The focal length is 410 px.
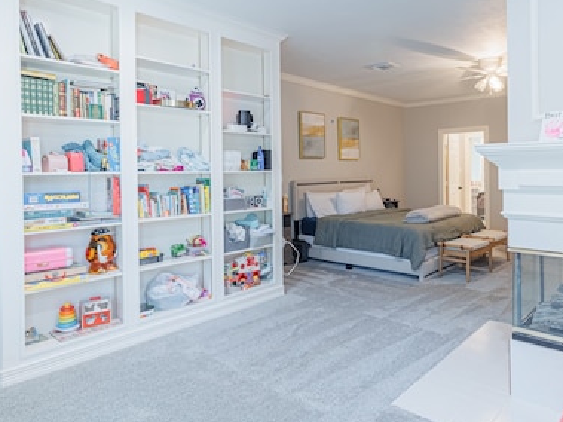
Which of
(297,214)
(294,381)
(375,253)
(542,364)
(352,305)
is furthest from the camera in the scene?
(297,214)

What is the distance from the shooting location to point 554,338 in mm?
1982

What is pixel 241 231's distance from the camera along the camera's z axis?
3.93 metres

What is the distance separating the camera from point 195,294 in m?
3.60

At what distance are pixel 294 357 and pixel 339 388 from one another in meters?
0.50

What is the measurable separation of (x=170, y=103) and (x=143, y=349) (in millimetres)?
1844

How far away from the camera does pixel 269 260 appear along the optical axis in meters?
4.22

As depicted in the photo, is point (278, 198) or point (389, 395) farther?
point (278, 198)

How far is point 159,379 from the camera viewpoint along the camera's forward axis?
105 inches

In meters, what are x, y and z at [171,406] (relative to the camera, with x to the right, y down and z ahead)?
(-0.55, 1.01, 2.34)

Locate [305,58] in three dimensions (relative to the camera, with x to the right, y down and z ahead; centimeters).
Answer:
(30, -183, 481)

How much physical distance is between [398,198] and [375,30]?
14.7 feet

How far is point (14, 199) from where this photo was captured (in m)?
2.69

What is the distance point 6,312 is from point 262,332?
63.2 inches

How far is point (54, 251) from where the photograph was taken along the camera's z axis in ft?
9.79

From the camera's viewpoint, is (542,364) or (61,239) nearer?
(542,364)

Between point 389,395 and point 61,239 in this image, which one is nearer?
point 389,395

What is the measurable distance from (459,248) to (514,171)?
259 centimetres

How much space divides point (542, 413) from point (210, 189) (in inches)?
111

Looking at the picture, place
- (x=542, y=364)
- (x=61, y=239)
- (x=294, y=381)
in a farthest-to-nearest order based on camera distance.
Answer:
(x=61, y=239) > (x=294, y=381) > (x=542, y=364)

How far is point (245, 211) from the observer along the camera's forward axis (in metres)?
4.05

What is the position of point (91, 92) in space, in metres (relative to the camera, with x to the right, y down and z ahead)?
(-1.31, -0.84, 3.02)

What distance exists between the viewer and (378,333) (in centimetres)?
311
